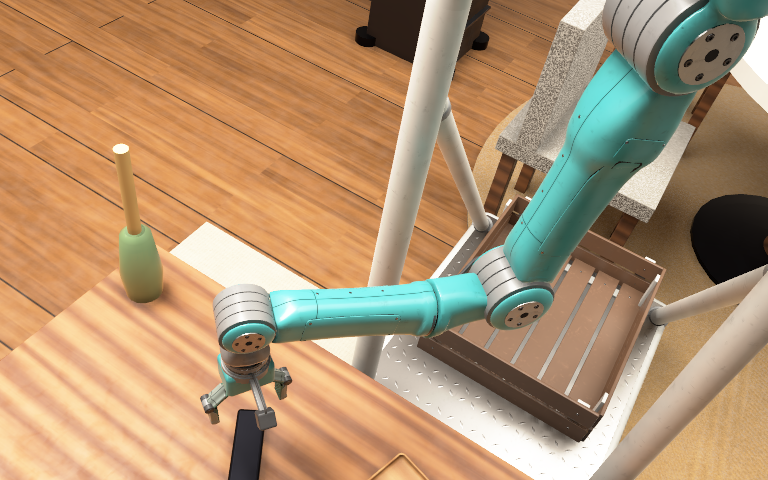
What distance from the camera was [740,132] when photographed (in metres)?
2.879

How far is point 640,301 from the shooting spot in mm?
1804

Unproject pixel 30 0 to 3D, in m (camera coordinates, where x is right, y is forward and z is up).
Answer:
(-1.423, 2.796, 0.964)

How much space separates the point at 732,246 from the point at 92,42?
244.2 centimetres

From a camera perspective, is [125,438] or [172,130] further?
[172,130]

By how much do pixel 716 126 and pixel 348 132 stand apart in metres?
1.553

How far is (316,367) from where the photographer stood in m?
1.301

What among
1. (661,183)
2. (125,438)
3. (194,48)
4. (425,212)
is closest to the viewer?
(125,438)

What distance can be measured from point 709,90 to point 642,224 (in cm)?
54.8

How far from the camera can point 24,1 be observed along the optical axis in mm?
2785

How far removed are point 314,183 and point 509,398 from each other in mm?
1061

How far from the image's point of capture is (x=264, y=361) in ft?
3.162

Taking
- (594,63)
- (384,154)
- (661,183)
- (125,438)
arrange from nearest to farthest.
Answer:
(125,438) < (661,183) < (594,63) < (384,154)

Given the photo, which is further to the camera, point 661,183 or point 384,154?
point 384,154

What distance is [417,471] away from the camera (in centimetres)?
118.1

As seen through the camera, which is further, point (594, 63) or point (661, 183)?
point (594, 63)

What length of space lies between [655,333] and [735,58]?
3.933 feet

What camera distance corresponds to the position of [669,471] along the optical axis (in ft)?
5.819

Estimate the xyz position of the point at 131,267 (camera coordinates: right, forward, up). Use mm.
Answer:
(-459, 1263, -50)

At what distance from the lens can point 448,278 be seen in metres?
1.011

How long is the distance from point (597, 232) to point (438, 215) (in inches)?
21.36

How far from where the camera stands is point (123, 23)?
2783 millimetres

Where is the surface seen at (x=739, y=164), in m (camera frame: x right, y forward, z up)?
(1.395, 2.725, 0.296)
